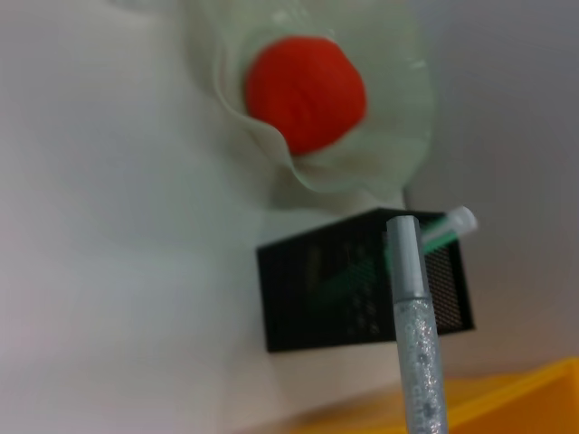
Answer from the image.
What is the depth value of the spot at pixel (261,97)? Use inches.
14.5 inches
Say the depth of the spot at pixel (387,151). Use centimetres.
42.9 centimetres
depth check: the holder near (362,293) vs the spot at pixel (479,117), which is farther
the spot at pixel (479,117)
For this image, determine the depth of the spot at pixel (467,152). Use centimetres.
44.3 centimetres
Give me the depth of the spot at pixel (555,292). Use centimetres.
38.6 centimetres
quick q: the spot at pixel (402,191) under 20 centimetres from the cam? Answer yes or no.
no
